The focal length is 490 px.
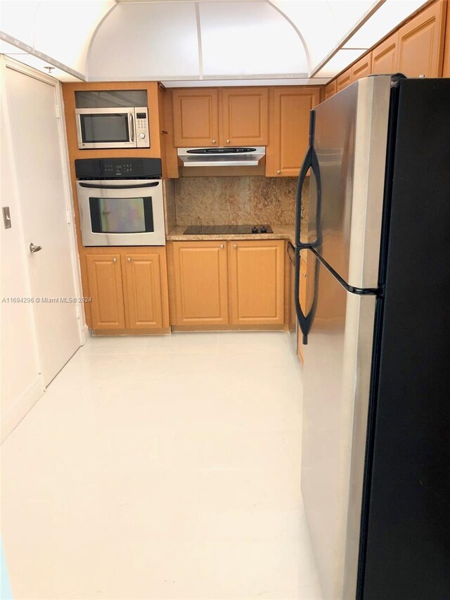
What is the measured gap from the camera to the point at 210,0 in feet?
11.8

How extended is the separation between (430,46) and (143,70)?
8.18 ft

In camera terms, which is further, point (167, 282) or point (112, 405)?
point (167, 282)

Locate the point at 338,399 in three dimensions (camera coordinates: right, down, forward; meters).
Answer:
(0.33, 0.29, 1.43)

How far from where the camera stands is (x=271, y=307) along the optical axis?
14.3ft

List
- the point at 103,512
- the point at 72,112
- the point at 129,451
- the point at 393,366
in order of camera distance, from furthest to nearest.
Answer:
1. the point at 72,112
2. the point at 129,451
3. the point at 103,512
4. the point at 393,366

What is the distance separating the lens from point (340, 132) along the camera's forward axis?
1.35m

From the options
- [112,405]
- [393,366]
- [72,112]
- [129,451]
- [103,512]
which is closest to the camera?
[393,366]

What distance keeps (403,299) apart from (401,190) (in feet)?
0.90

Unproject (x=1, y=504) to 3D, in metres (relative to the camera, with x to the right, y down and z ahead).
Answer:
(-1.04, 0.95, 2.28)

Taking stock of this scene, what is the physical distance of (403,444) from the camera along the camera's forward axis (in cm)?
135

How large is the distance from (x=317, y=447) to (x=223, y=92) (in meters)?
3.25

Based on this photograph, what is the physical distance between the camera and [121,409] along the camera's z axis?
10.3 feet

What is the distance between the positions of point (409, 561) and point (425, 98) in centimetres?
128

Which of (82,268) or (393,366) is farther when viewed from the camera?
(82,268)

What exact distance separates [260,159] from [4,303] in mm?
2495

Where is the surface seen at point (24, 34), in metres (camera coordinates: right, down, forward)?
(-1.09, -1.45, 2.67)

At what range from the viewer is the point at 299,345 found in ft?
11.9

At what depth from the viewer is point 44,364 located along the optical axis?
11.2 feet

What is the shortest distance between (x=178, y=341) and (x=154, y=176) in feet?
4.66

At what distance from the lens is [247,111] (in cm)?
413

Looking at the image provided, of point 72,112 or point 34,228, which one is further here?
point 72,112

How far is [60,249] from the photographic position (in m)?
3.82
